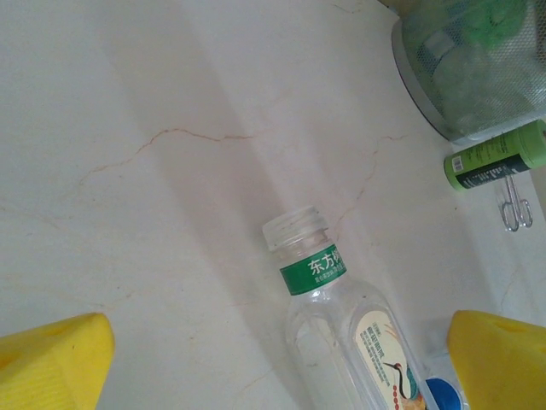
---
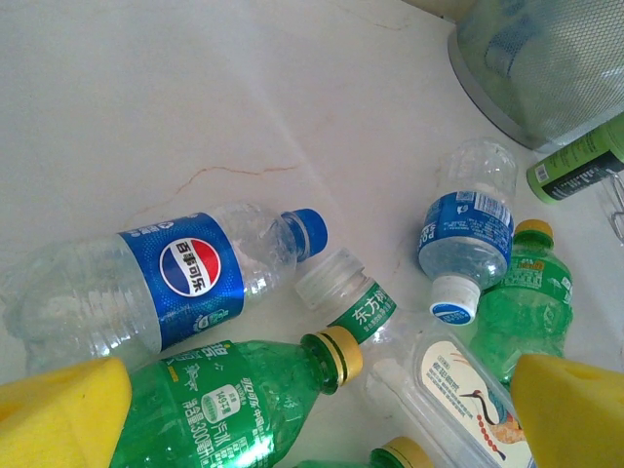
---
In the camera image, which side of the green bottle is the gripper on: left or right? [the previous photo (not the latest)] Left.
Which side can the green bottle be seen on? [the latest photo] Right.
